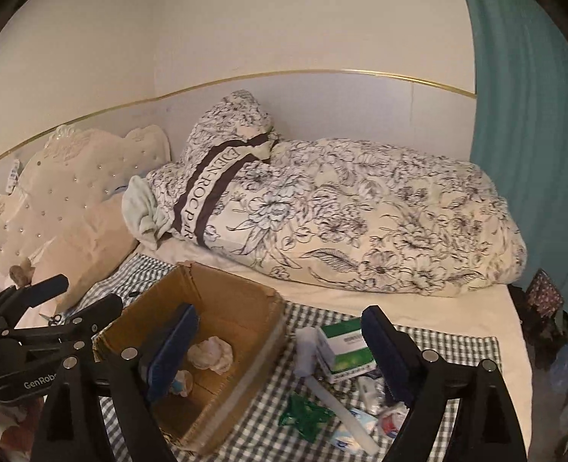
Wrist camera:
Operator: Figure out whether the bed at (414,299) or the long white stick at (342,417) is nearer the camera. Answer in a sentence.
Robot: In this photo, of the long white stick at (342,417) and the bed at (414,299), the one closer to the camera is the long white stick.
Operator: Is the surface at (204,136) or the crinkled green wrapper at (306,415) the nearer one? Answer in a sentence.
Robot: For the surface at (204,136) versus the crinkled green wrapper at (306,415), closer to the camera is the crinkled green wrapper at (306,415).
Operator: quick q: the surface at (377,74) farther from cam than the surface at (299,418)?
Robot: Yes.
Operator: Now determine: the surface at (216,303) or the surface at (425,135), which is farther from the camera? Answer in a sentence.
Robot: In this photo, of the surface at (216,303) and the surface at (425,135), the more distant one is the surface at (425,135).
